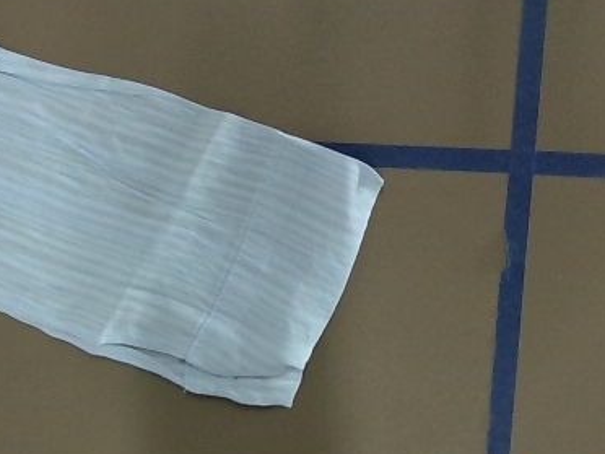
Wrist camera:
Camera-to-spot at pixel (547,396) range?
0.325m
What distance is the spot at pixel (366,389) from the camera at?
0.332m
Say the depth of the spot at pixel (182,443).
0.341m
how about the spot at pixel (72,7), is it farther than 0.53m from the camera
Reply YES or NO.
NO
